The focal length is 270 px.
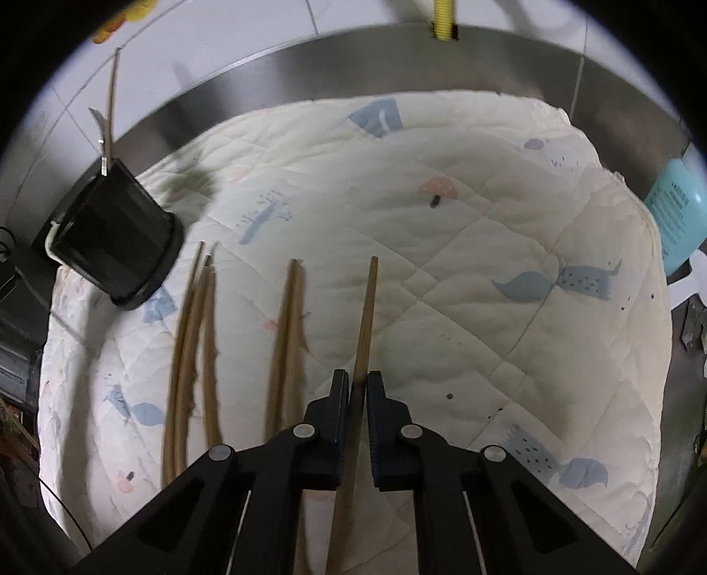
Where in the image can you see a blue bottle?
(676, 208)

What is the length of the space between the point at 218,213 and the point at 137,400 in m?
0.183

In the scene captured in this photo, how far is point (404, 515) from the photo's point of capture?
0.329 feet

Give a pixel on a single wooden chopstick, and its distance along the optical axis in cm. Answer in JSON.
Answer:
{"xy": [366, 318], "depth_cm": 14.4}

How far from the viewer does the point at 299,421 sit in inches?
5.17

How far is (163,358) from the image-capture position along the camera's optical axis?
0.168 meters

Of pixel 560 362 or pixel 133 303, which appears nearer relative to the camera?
pixel 560 362

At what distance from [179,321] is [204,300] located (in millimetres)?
26

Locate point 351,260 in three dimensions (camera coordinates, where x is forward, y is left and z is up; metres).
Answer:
(0.169, 0.002, 0.028)

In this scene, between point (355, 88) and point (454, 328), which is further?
point (355, 88)

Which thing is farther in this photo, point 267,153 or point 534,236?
point 267,153

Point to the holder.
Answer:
(116, 247)

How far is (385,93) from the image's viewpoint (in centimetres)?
21.3

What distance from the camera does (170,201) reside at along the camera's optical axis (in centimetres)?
26.4

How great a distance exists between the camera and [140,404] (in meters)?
0.154

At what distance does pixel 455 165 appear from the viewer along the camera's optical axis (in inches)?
7.29

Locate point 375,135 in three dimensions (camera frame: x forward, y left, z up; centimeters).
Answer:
(21.5, -1.9, 15.7)

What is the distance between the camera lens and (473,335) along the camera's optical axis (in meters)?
0.134

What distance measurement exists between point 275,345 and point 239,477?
0.095 m

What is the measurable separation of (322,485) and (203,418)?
0.364 ft
